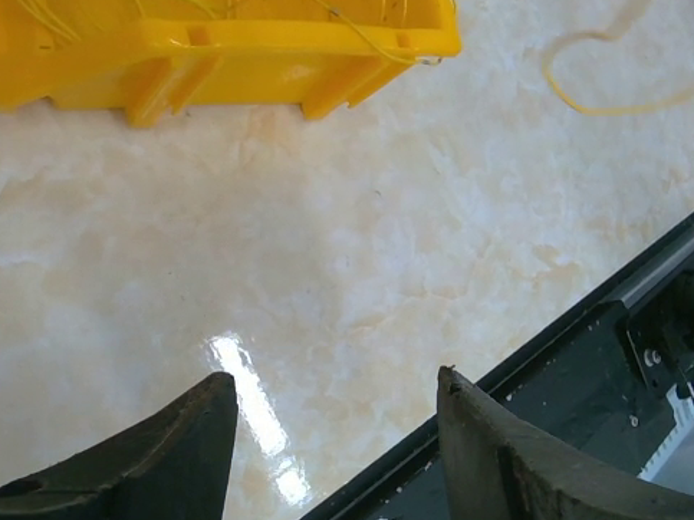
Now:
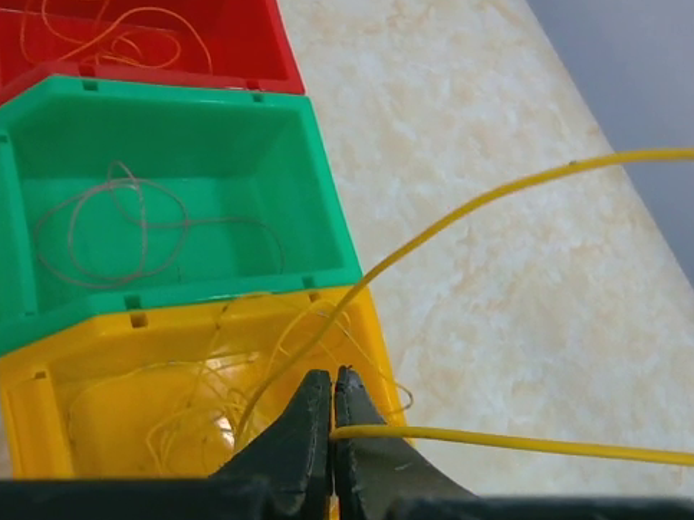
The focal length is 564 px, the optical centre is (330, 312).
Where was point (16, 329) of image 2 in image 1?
out of view
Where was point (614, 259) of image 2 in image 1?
out of view
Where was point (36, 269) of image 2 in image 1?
out of view
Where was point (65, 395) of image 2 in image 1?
out of view
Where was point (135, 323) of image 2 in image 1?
out of view
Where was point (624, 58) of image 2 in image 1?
out of view
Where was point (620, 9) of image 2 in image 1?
out of view
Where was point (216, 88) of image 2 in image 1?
out of view
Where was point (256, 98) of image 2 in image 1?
out of view
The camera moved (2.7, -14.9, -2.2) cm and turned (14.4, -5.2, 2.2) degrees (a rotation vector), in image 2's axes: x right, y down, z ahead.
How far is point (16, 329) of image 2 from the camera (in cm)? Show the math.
Same point in image 1: out of view, so can't triangulate
Depth: about 25.2 cm
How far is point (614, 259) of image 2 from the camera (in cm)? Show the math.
Same point in image 1: out of view, so can't triangulate
Depth: about 56.7 cm
